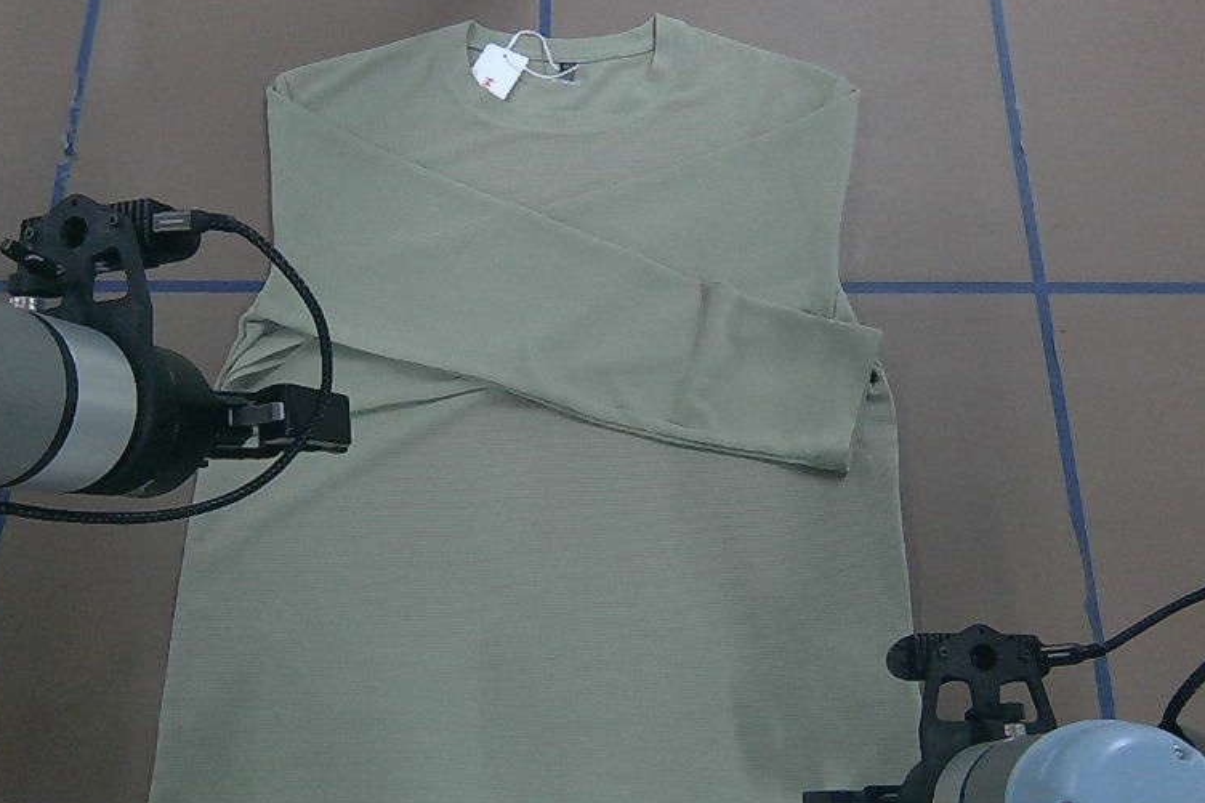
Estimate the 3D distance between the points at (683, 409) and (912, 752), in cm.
29.1
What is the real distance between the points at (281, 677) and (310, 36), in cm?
55.4
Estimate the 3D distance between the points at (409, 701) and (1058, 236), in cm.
63.8
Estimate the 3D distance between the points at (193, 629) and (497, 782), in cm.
24.1
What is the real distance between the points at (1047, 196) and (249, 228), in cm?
65.9
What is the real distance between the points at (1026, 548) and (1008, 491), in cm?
4.6
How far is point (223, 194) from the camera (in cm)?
93.2
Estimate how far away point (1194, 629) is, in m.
0.804
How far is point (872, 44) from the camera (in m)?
0.985
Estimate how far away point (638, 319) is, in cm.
88.2
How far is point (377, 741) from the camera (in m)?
0.770
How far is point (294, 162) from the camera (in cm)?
92.4
